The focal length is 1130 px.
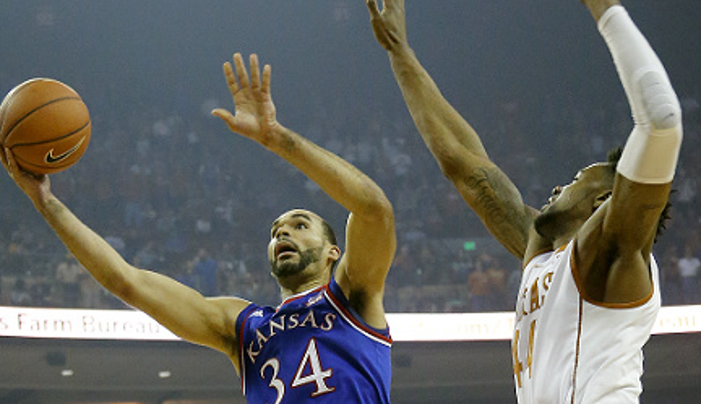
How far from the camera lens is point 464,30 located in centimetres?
2240

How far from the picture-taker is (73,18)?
68.1ft

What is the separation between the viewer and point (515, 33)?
22280 mm

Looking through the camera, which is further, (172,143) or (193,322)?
(172,143)

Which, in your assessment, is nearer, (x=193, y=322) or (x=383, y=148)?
(x=193, y=322)

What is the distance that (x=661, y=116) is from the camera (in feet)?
8.29

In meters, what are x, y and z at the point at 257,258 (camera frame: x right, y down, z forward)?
(-1.38, 0.84, 16.61)

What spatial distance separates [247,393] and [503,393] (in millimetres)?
15334

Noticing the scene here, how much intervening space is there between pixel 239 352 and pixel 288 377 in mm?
308

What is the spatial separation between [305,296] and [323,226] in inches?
13.4

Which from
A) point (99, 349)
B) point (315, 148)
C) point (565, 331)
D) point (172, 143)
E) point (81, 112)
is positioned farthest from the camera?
point (172, 143)

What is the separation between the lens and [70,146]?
13.7 feet

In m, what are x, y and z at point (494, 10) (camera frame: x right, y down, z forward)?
(2.82, -3.77, 22.42)

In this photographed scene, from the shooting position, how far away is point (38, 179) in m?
3.98

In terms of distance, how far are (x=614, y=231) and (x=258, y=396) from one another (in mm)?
1482

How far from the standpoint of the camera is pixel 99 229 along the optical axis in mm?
16887

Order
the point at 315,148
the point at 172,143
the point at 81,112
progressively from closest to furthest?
the point at 315,148
the point at 81,112
the point at 172,143

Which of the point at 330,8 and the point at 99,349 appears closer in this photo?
the point at 99,349

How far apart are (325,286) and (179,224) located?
13.6 metres

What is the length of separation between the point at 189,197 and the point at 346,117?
4.24m

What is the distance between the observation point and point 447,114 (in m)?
3.75

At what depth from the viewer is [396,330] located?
15.7 m

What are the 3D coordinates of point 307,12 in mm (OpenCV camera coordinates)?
(-849, -3734, 22251)
